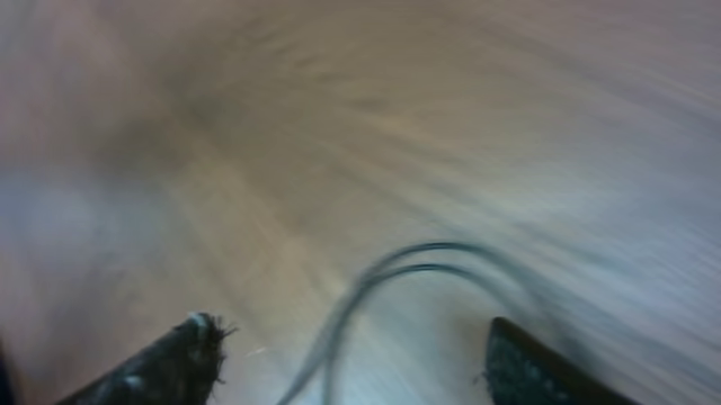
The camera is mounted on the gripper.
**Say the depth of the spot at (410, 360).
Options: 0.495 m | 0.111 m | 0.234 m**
0.234 m

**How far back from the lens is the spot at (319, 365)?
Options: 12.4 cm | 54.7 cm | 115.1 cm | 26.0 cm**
26.0 cm

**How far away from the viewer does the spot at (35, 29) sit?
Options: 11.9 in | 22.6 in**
22.6 in

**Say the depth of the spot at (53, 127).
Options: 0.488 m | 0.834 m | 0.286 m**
0.488 m

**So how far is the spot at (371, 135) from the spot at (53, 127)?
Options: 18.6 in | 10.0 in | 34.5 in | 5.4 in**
18.6 in

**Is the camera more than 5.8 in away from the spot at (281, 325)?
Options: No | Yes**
Yes

